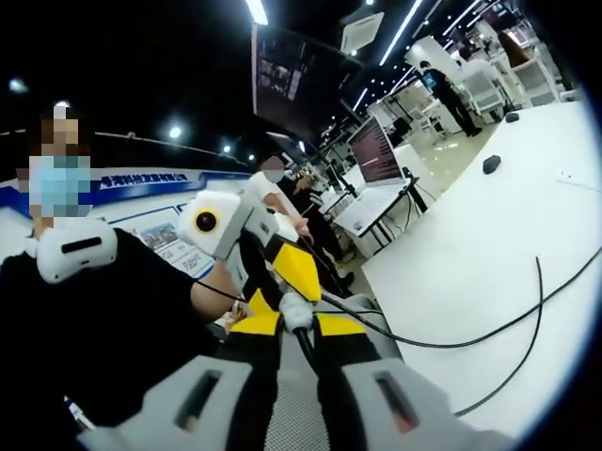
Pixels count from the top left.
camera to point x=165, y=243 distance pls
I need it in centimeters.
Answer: 159.9
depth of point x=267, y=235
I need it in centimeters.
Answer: 17.4
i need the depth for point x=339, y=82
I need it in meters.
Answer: 0.498
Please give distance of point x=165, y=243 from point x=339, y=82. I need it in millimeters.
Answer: 1909
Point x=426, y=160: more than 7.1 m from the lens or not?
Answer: No.
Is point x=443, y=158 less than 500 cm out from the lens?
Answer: Yes.
